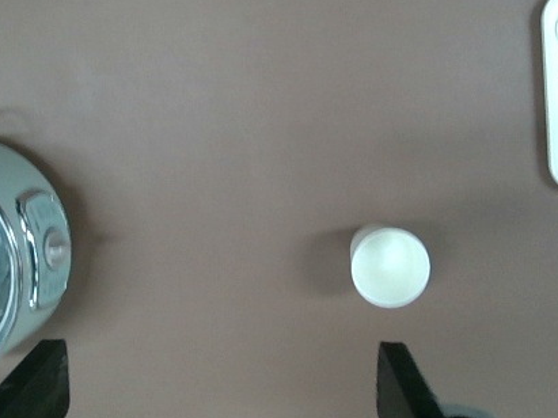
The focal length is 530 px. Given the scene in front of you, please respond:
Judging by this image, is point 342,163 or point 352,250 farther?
point 342,163

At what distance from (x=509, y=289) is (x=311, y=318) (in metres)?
0.229

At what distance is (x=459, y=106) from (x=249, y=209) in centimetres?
26.2

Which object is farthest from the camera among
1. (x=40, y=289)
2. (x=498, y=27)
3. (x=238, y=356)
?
(x=238, y=356)

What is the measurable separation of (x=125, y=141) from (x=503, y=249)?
17.62 inches

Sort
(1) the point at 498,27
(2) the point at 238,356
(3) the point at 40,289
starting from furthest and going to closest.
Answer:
(2) the point at 238,356 → (1) the point at 498,27 → (3) the point at 40,289

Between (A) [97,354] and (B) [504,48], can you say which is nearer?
(B) [504,48]

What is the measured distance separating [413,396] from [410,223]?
19.64 inches

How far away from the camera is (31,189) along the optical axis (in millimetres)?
532

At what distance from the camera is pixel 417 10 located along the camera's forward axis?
0.569 m

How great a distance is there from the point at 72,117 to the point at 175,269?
0.697 ft

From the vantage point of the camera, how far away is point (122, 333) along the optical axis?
63.0 cm

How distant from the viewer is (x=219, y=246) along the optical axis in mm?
613

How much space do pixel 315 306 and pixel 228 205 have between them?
155 millimetres

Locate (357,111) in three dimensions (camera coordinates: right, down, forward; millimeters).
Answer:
(88, -109, 587)

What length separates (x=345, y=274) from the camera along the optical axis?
0.618 meters

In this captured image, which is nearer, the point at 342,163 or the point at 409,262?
the point at 409,262

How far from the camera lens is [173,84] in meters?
0.582

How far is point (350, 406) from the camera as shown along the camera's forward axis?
0.644 metres

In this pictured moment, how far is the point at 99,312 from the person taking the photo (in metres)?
0.626

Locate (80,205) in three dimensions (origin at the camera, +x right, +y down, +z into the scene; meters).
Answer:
(-0.232, -0.004, 0.605)

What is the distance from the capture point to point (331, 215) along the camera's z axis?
1.991 feet

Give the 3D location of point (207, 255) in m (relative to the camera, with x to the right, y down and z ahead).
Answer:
(-0.084, 0.054, 0.615)
